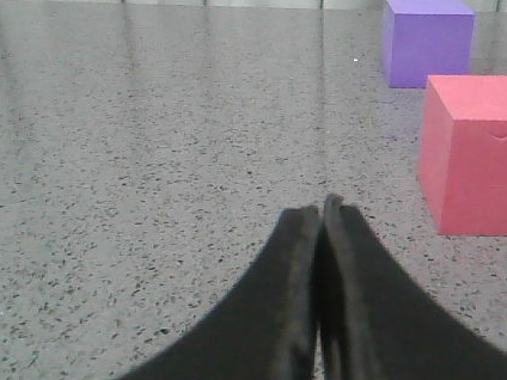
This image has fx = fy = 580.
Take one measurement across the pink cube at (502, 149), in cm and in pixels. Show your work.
Physical span ~ 8.1 cm
Endpoints: (500, 234), (505, 76)
Span in the image = sqrt((505 - 500)**2 + (234 - 76)**2) = 158 px
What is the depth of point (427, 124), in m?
0.311
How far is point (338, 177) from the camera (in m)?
0.329
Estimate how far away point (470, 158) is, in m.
0.264
